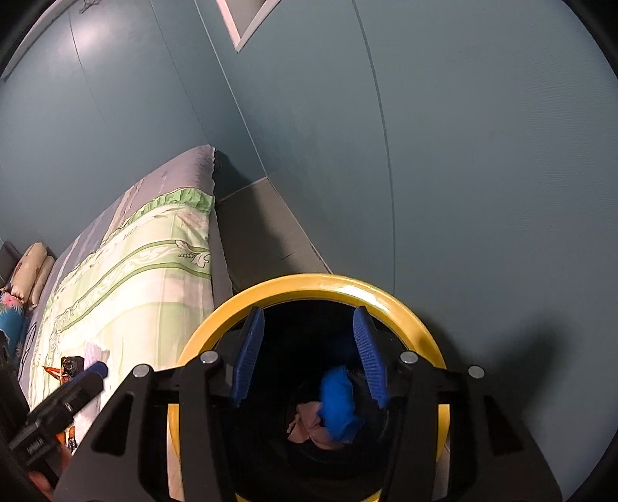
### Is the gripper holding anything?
No, the gripper's jaws are open and empty.

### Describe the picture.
An open black gripper with blue pads is over a black, yellow-rimmed bin holding a blue item and a pinkish one, beside a bed with a green and cream cover and blue-grey walls.

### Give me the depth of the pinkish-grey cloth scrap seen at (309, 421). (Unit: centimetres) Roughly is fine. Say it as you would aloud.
Thirty-two centimetres

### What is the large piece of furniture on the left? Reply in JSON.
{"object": "bed"}

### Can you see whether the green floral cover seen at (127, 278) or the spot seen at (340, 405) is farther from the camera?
The green floral cover

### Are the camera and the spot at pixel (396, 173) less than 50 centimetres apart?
Yep

